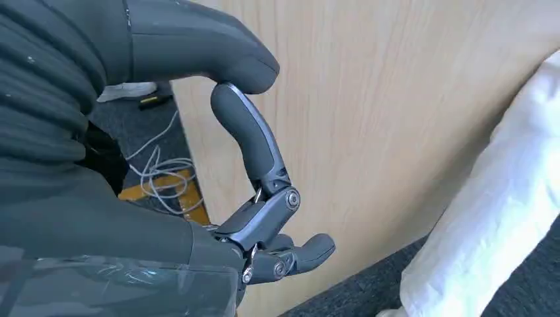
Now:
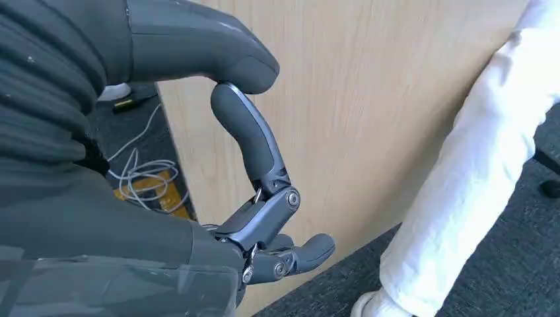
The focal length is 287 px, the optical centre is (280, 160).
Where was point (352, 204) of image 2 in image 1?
[374, 216]
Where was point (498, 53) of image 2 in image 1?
[548, 62]
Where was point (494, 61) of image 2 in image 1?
[542, 71]
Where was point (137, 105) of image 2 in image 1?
[162, 103]
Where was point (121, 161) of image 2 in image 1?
[143, 158]
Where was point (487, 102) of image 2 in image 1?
[531, 117]
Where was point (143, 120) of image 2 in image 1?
[167, 117]
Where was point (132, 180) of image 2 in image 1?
[153, 177]
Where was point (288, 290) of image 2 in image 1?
[303, 299]
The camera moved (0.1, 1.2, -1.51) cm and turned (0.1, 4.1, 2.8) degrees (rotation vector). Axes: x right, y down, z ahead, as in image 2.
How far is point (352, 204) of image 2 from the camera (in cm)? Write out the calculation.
Same point in image 1: (374, 216)
Lens distortion: small
Without the rotation = (374, 216) rotated by (-0.1, -4.1, -2.8) degrees = (354, 211)
Parallax in y = 211 − 204 = 7 px, too small to triangulate
Estimated depth ≈ 53.7 cm
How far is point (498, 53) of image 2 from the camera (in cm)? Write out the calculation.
Same point in image 1: (548, 62)
Lens distortion: small
Without the rotation = (548, 62) rotated by (-0.1, -4.1, -2.8) degrees = (507, 57)
Parallax in x = 507 − 498 = 9 px, too small to triangulate
Estimated depth ≈ 44.4 cm
